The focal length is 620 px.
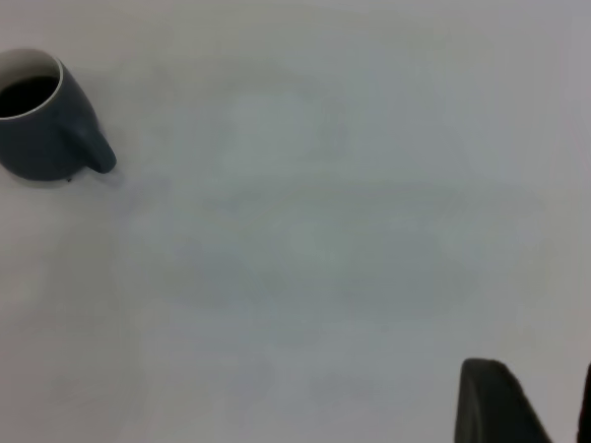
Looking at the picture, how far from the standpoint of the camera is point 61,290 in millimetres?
490

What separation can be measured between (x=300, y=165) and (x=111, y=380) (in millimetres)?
239

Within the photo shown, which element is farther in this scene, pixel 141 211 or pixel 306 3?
pixel 306 3

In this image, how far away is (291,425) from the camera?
44.1 cm

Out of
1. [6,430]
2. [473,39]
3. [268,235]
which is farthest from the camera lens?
[473,39]

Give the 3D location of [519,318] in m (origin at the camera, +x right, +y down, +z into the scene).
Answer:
(0.175, 0.076, 0.483)

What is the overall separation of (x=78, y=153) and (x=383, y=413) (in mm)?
326

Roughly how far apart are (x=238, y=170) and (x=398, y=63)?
0.20m

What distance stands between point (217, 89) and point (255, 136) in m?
0.07

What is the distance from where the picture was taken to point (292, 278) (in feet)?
1.63

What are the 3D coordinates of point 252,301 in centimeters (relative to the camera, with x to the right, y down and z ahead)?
(-3.4, 6.3, 48.8)

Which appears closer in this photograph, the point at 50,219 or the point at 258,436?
the point at 258,436

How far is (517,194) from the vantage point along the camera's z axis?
0.54 m

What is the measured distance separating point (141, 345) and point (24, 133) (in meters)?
0.19

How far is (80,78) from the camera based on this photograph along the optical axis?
1.956 feet

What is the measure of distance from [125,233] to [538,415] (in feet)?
1.15

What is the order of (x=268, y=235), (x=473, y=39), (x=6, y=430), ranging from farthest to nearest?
(x=473, y=39) > (x=268, y=235) > (x=6, y=430)

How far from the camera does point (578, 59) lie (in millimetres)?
615

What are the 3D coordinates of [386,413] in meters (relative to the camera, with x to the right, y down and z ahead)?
(0.066, 0.139, 0.447)

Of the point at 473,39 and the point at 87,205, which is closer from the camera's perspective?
the point at 87,205

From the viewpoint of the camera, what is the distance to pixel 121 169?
21.57 inches

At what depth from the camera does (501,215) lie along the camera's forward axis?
1.733ft

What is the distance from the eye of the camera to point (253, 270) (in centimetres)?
50.1
